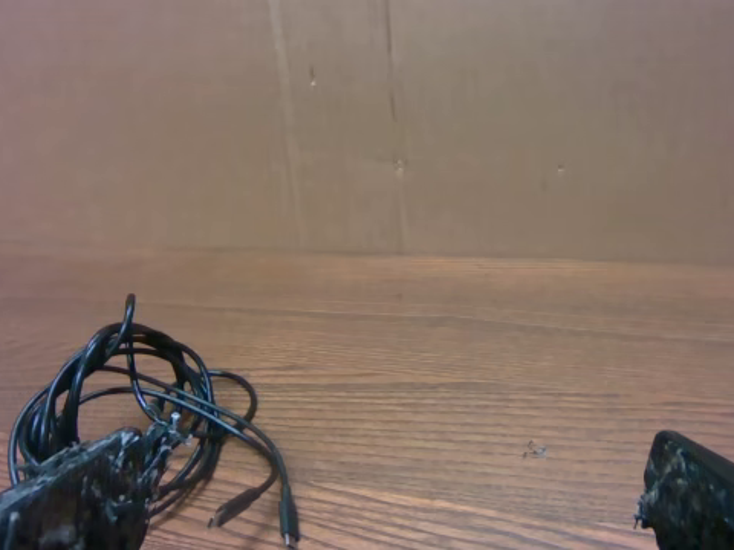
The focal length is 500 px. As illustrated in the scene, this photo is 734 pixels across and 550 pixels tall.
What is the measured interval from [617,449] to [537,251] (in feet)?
1.033

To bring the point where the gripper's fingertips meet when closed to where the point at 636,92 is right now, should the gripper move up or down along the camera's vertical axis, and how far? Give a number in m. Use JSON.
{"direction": "up", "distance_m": 0.225}

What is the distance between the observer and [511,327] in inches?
18.48

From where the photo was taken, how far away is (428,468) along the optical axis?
0.326 meters

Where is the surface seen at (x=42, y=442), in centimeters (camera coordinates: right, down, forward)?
(-18.8, 9.8, 30.3)

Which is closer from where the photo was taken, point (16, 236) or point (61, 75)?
point (61, 75)

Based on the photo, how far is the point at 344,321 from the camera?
0.513 meters

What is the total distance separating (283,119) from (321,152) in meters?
0.061

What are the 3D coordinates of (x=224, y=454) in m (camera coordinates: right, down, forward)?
(-0.101, 0.128, 0.362)

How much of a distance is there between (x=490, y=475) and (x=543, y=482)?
33 mm

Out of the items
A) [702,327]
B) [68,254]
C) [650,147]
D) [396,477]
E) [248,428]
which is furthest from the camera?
[68,254]

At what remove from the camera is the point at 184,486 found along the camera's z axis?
33.5 cm

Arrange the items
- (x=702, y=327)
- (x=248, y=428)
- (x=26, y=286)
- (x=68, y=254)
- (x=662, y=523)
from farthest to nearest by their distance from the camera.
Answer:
(x=68, y=254)
(x=26, y=286)
(x=702, y=327)
(x=248, y=428)
(x=662, y=523)

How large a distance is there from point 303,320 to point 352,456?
0.205m

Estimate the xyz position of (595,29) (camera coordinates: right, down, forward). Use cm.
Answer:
(23.2, -24.9, 48.0)

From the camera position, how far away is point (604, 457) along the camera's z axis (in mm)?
315

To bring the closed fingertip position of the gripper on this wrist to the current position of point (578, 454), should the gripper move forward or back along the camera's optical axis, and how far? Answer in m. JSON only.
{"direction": "forward", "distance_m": 0.226}

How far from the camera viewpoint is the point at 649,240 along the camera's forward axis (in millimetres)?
547

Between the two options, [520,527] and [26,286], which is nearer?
[520,527]

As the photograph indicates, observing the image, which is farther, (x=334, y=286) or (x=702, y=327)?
(x=334, y=286)

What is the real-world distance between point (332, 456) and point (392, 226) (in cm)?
35.4

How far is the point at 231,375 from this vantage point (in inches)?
17.57

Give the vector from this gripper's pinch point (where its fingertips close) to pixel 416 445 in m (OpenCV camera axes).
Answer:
(0.028, 0.085, 0.251)

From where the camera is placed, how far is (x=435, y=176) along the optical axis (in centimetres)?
59.6

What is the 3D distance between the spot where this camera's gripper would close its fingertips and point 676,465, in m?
0.048

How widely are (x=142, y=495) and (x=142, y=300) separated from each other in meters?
0.566

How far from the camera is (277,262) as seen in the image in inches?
26.70
